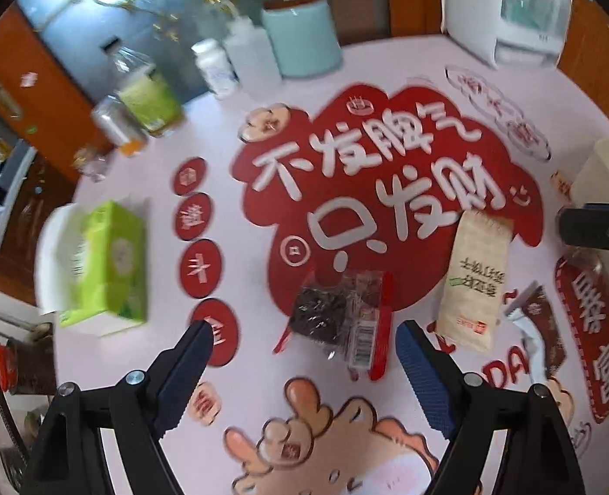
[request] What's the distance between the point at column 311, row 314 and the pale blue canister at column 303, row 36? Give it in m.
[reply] 0.359m
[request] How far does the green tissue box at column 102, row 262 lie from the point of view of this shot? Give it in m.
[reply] 0.206m
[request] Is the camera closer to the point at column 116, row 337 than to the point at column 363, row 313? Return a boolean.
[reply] false
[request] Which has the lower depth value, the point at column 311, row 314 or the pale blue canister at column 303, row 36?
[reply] the point at column 311, row 314
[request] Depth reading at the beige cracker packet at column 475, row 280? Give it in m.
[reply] 0.186m
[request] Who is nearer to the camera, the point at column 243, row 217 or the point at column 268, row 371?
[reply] the point at column 268, row 371
